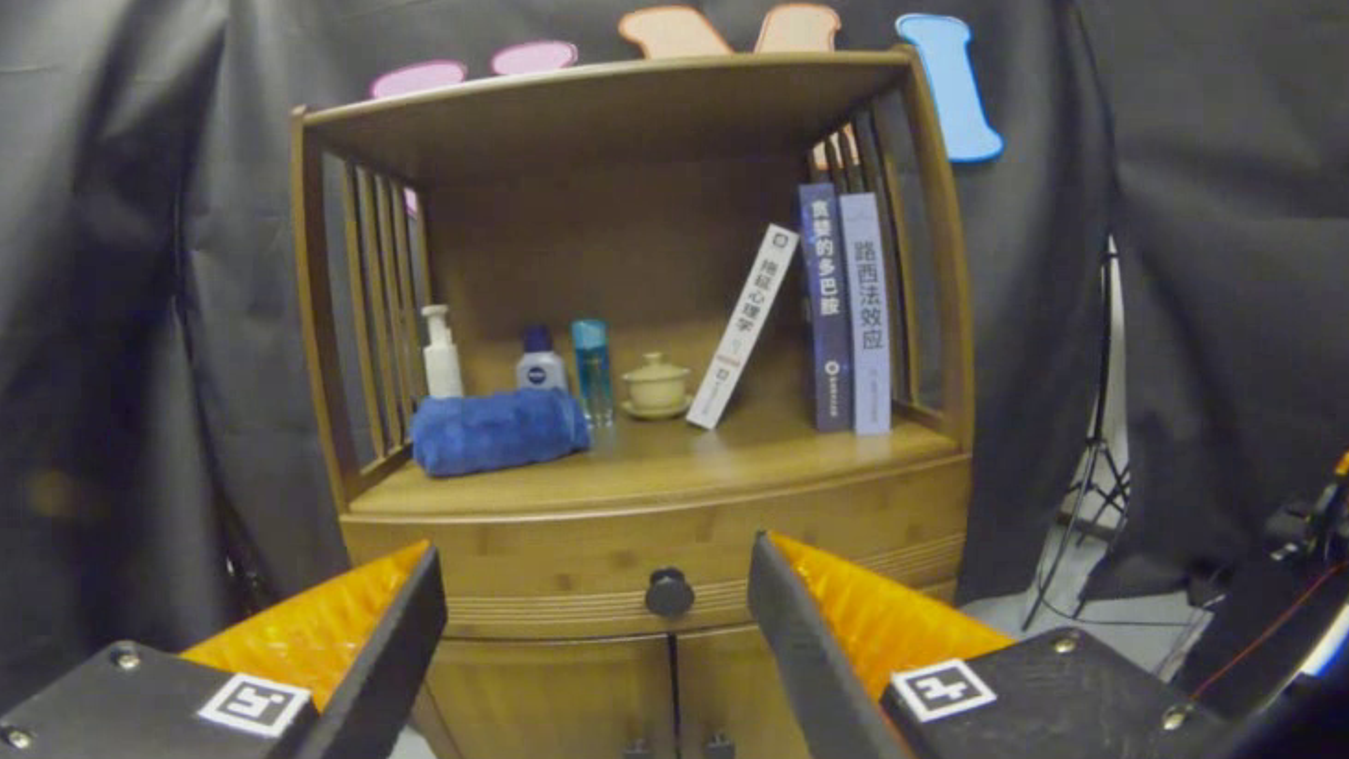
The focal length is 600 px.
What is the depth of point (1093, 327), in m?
0.85
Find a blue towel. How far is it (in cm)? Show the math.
Location: (521, 427)
Endpoints: (411, 440), (586, 422)
Span in the image = √((586 - 411)² + (440 - 422)²) = 176 px
True span ≈ 17.3 cm
Depth = focal length × true span / span in the image = 600 × 17.3 / 176 = 59.0 cm
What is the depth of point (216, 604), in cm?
64.8
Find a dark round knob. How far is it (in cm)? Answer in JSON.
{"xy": [668, 597], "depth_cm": 43.2}
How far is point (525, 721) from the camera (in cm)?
46.7
